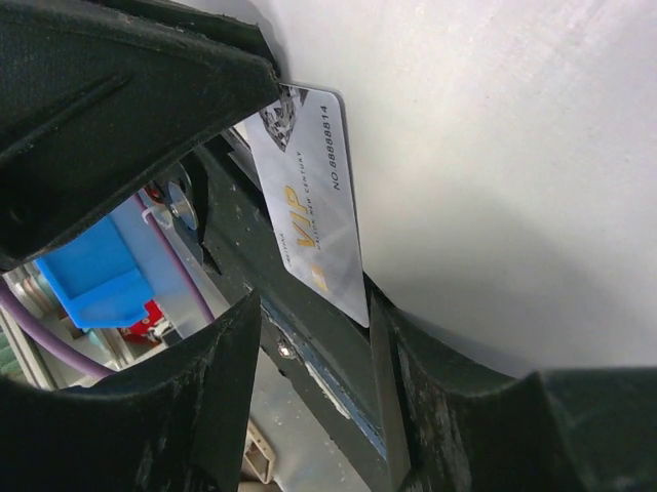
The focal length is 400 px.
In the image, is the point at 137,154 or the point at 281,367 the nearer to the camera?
the point at 137,154

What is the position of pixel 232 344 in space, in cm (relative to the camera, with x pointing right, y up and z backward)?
(-2.6, -2.5, -10.5)

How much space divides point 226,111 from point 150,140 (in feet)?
0.068

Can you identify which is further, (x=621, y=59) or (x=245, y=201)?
(x=245, y=201)

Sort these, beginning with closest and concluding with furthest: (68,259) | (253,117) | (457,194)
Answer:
(457,194), (253,117), (68,259)

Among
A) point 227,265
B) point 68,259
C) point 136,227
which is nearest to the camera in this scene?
point 227,265

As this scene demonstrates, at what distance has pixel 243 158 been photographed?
0.181 m

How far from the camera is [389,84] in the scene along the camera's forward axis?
3.39 inches

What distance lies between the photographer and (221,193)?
0.663 ft

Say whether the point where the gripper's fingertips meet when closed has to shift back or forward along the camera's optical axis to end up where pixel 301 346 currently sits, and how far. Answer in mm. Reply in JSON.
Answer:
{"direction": "forward", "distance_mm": 62}

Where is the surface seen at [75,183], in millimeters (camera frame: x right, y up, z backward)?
(-65, 16, -101)

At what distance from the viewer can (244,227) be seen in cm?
19.8

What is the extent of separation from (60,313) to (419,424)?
2.469 meters

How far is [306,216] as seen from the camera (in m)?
0.143

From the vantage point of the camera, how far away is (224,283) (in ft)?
0.876

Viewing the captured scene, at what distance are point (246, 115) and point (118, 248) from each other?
58.7cm

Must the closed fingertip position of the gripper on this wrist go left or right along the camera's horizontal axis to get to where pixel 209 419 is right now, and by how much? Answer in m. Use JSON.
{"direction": "left", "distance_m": 0.020}

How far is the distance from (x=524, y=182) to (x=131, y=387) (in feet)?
0.255

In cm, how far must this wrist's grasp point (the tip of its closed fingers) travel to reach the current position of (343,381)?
6.5

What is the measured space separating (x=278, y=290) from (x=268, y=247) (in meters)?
0.026

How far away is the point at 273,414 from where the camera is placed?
36.1 centimetres

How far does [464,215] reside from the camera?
0.088 metres

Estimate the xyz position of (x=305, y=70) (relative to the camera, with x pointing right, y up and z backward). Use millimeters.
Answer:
(-7, 46, -105)

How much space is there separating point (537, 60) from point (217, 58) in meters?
0.071

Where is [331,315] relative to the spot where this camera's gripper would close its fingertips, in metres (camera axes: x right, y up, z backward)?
(0.006, -0.009, -0.022)

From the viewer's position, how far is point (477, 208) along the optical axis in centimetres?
8.4

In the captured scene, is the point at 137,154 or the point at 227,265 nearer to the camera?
the point at 137,154
